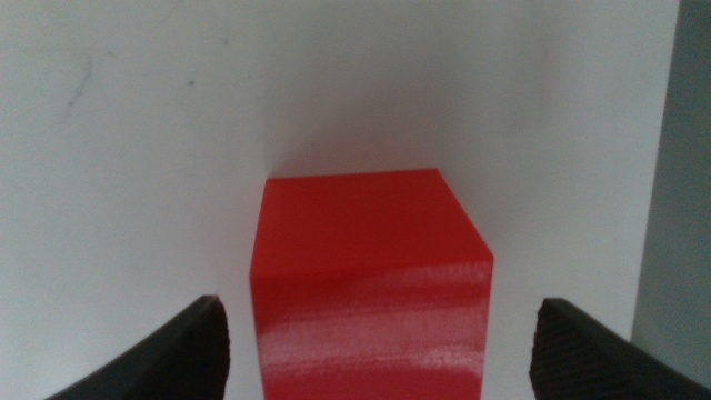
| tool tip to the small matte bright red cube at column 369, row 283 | 2.6 cm |
